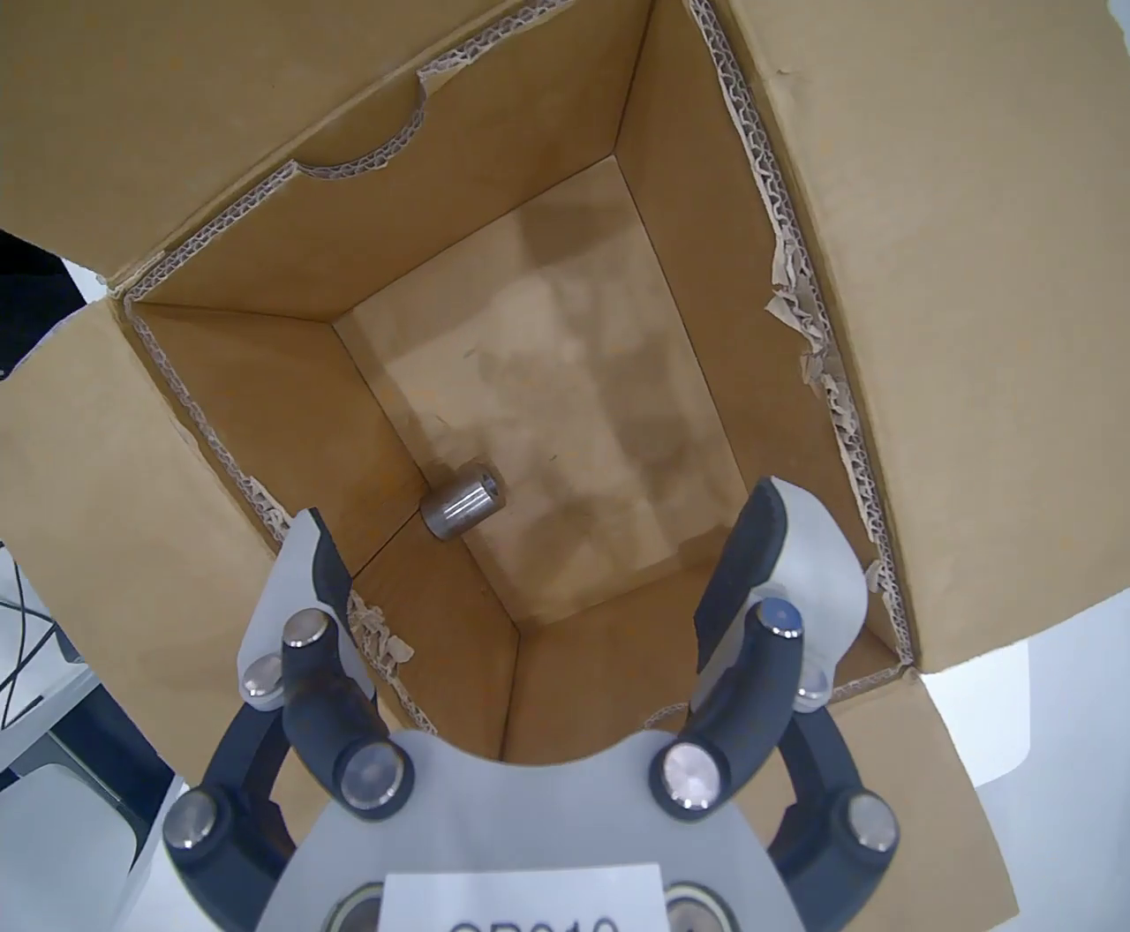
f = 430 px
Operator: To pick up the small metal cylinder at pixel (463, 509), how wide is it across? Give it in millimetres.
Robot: Maybe 36mm.
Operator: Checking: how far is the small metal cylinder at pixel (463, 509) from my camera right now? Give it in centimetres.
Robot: 30.1cm, roughly.
